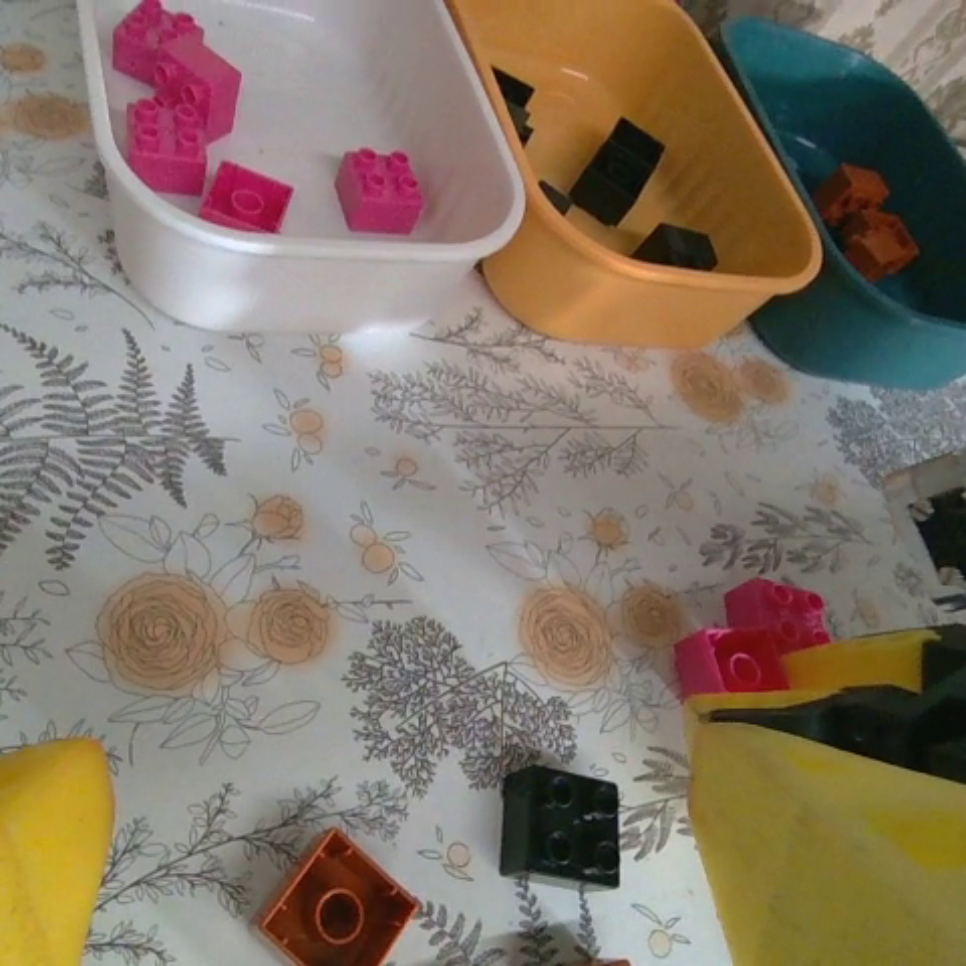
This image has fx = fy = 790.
Which direction, right or left, do you sweep the small magenta plastic brick @ (166, 135) to get it closer to the gripper, as the camera sees it?

right

If the arm picks up objects in order from the left of the image to the right, which does it grab first, the pink lego @ (375, 186) or the small magenta plastic brick @ (166, 135)?

the small magenta plastic brick

